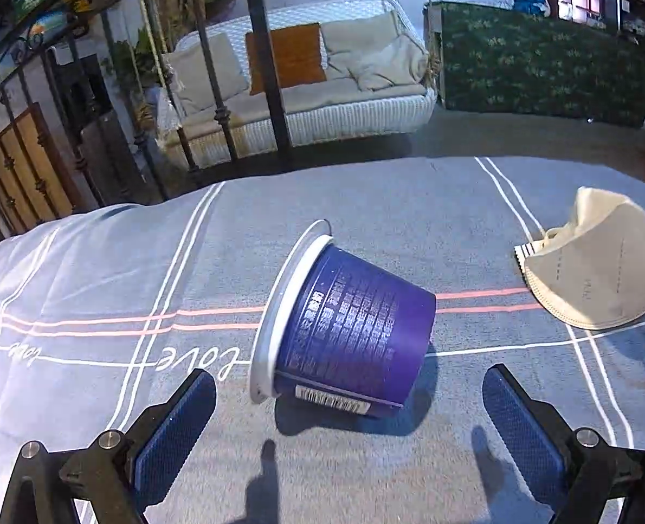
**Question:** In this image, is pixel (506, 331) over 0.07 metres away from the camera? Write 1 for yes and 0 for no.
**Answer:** 1

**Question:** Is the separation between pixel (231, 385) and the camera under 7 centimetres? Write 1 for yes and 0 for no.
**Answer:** 0

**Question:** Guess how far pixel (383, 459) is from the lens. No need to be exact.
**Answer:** About 13 centimetres.

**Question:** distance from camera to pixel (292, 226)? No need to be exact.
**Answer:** 28 centimetres.

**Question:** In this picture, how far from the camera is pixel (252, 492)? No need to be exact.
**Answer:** It's 13 centimetres away.

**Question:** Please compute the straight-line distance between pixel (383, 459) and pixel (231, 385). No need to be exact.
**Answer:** About 9 centimetres.

